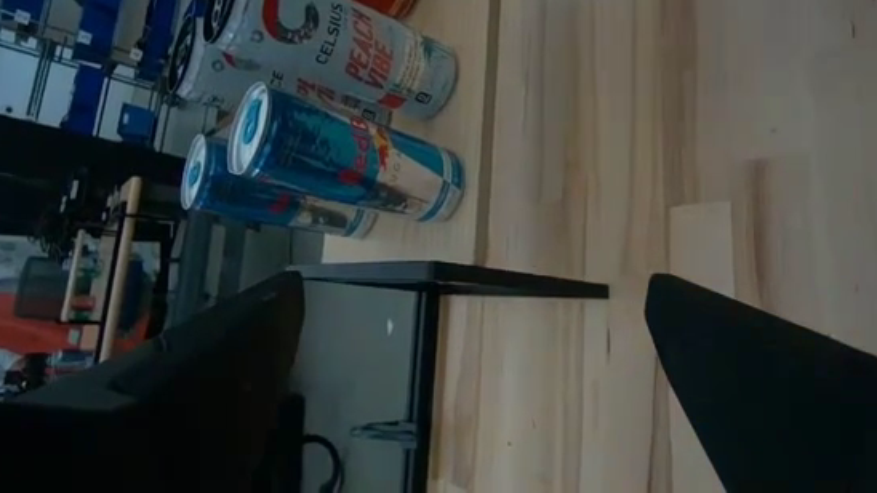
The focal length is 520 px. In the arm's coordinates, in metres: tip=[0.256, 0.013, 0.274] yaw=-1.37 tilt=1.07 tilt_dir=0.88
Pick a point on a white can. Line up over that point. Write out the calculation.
White can: pixel (279, 21)
Where the gripper would land: (846, 376)
Offset right in the picture ≈ -0.141 m
Offset up in the picture ≈ 0.175 m
Picture right, in the arm's axes = (cos(yaw), sin(yaw)) = (cos(-1.37), sin(-1.37)) = (0.199, -0.980)
Picture up, in the arm's axes = (-sin(yaw), cos(yaw)) = (0.980, 0.199)
Move = offset right × picture right + offset up × picture up = -0.141 × (0.199, -0.980) + 0.175 × (0.980, 0.199) = (0.143, 0.173) m
New position = tip + move = (0.256, 0.013) + (0.143, 0.173) = (0.399, 0.186) m
Distance to move = √(0.143² + 0.173²) = 0.224 m
Lined up to begin with (within 0.02 m)? 0.224 ≥ 0.02, so no
